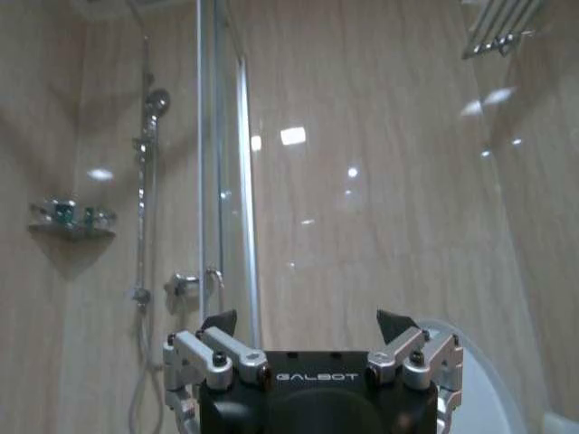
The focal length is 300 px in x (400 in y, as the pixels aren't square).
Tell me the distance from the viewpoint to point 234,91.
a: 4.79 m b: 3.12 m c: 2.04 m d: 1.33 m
d: 1.33 m
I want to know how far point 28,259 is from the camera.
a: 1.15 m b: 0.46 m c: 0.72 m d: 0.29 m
a: 1.15 m
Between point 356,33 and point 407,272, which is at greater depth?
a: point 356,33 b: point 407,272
a: point 356,33
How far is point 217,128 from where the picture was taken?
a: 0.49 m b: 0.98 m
b: 0.98 m
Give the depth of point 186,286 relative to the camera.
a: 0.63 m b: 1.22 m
b: 1.22 m
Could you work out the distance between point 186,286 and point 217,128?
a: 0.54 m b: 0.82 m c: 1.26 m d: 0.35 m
a: 0.54 m
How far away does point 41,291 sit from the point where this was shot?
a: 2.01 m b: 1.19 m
b: 1.19 m
